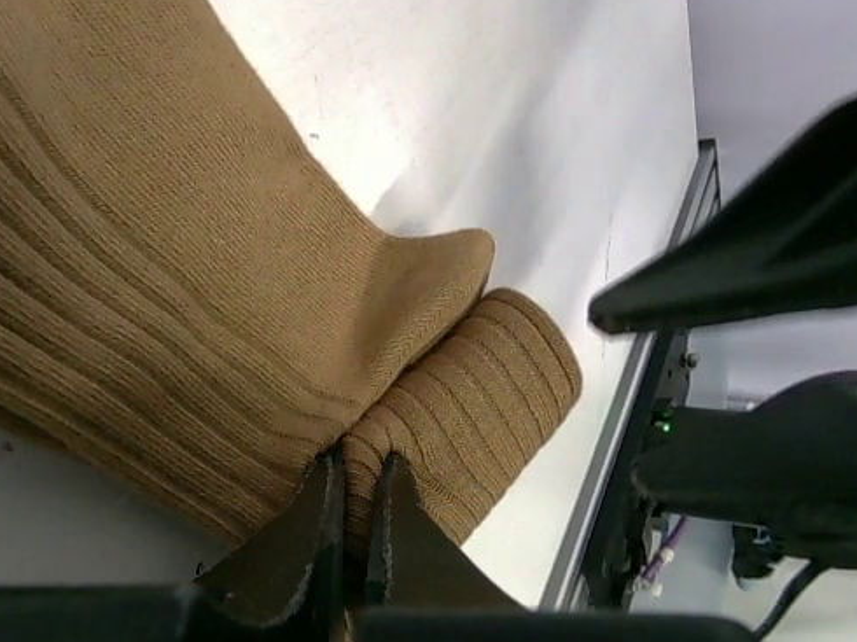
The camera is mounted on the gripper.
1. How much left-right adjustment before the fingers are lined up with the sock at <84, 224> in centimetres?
3.9 cm to the left.
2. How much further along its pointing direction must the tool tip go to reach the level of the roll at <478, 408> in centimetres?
Something like 1.4 cm.
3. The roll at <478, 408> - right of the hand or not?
yes
